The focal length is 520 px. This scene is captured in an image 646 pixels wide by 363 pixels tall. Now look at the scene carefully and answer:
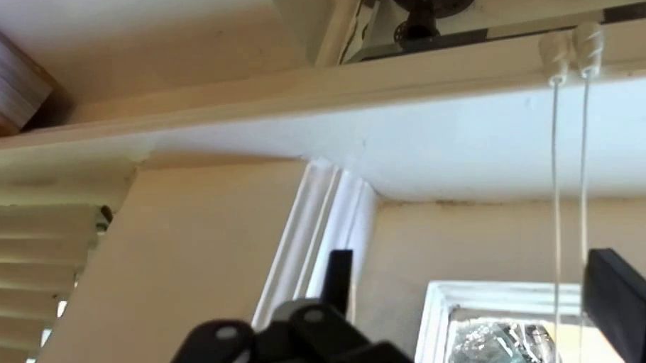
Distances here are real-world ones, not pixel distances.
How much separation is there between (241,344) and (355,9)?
29.7cm

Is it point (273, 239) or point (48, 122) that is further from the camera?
point (48, 122)

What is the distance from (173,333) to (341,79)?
16.4 cm

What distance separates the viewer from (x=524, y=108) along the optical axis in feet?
0.69

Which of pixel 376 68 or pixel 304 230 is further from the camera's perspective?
pixel 376 68

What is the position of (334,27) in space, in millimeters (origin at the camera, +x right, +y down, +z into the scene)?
(8, -102, 352)

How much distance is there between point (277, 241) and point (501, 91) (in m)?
0.13

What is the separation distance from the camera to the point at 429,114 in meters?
0.23

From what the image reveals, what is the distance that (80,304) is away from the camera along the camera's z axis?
1.008ft

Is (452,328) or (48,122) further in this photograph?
(48,122)

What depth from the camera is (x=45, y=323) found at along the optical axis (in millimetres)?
334

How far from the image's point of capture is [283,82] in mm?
328

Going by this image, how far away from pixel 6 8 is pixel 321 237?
261mm

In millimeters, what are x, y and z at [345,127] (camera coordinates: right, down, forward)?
(11, -26, 256)

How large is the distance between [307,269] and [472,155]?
0.321 ft

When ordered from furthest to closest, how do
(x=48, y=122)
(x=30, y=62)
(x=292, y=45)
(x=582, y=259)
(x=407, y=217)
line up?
(x=48, y=122), (x=30, y=62), (x=292, y=45), (x=407, y=217), (x=582, y=259)

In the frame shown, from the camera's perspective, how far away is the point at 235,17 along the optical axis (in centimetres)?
31.3

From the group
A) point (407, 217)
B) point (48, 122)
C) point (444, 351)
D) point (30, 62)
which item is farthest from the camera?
point (48, 122)

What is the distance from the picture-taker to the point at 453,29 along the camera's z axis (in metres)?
0.52

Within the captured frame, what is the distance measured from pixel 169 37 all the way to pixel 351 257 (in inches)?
9.57

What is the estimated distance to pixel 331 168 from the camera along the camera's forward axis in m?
0.28

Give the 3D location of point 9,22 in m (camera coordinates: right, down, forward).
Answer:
(-0.205, -0.105, 0.373)

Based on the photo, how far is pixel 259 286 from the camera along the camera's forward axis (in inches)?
9.96
